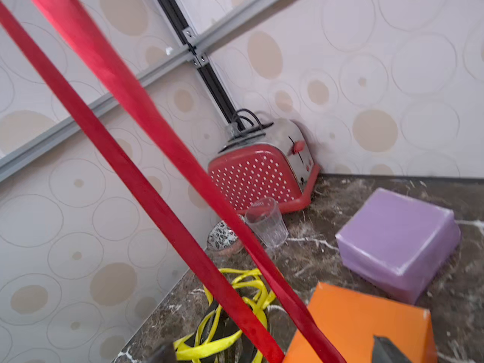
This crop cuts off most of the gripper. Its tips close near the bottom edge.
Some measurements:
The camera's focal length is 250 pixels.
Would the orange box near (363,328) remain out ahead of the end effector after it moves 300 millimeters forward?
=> Nope
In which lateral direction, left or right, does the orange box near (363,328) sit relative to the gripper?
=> Right
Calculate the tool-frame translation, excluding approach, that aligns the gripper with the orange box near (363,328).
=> 101 millimeters to the right / 154 millimeters down
